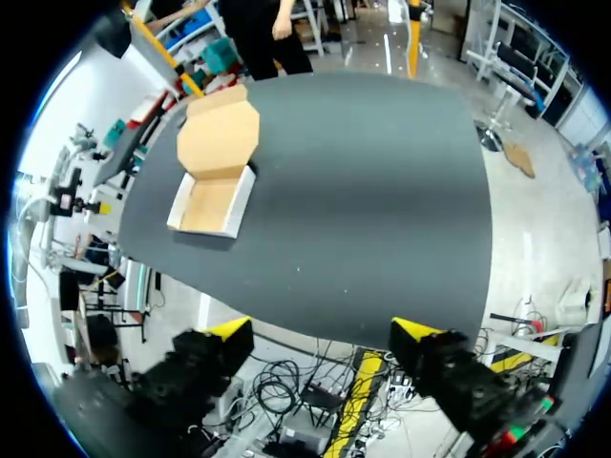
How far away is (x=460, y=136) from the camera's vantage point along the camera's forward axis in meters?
0.332

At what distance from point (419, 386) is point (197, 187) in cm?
55.3

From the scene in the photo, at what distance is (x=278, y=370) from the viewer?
2.964ft

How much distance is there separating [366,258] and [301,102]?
43.9 cm

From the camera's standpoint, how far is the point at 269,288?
33.8cm

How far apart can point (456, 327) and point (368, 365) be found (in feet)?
2.607

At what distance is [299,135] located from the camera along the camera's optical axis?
0.406m

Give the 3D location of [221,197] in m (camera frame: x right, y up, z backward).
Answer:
(-0.217, 0.107, -0.403)

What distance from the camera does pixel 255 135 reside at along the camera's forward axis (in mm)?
322

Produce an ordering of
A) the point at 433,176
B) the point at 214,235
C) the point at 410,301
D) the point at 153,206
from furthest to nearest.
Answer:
the point at 153,206
the point at 214,235
the point at 433,176
the point at 410,301

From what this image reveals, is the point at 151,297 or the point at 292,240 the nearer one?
the point at 292,240

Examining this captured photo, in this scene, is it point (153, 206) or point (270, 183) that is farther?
point (153, 206)

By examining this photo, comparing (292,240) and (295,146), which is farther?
(295,146)

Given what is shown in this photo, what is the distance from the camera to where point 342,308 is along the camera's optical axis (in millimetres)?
308

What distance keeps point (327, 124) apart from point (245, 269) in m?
0.361

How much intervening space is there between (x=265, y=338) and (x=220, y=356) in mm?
1047

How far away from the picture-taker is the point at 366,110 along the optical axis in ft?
1.285

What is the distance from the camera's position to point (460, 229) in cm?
29.6

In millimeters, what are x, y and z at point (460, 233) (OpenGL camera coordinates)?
(254, 21, -294)

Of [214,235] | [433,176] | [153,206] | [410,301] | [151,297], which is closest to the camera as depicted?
[410,301]

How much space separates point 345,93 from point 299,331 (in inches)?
22.49

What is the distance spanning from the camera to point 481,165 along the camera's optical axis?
0.309 m

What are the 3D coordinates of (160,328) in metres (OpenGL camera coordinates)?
(-1.396, -0.741, -1.239)
